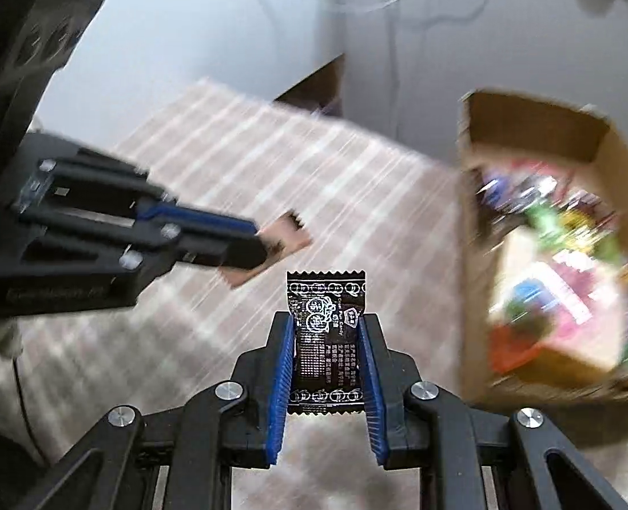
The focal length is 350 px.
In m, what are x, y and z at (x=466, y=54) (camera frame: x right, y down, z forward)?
(0.279, -0.363, 0.523)

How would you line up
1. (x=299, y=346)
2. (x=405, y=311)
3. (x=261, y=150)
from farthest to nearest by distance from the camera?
(x=261, y=150) → (x=405, y=311) → (x=299, y=346)

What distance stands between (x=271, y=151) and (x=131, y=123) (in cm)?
23.0

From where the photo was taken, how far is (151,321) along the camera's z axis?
23.9 cm

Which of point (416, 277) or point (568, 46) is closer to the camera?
point (416, 277)

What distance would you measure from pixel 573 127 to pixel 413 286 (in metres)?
0.223

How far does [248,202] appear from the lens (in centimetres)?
29.5

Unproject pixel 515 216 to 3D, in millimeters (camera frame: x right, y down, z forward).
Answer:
(138, -25, 213)

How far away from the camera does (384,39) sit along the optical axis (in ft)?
2.013

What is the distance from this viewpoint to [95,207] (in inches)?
5.70

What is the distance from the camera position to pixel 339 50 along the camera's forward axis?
2.272 feet

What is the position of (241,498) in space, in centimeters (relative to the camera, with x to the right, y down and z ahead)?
(-4.3, 14.3, 16.7)

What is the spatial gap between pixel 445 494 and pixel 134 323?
24.8 cm

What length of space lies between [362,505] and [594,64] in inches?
25.29

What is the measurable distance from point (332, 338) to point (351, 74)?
766 millimetres

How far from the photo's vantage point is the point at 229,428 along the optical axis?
0.072 meters

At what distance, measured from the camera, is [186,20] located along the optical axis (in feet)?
1.289

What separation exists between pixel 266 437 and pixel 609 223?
27.9cm

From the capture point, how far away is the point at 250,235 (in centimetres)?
15.9

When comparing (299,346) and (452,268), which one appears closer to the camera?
(299,346)

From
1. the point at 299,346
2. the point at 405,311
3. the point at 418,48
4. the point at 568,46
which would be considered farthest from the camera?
the point at 418,48

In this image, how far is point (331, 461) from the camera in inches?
6.96

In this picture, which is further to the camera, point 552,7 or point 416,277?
point 552,7
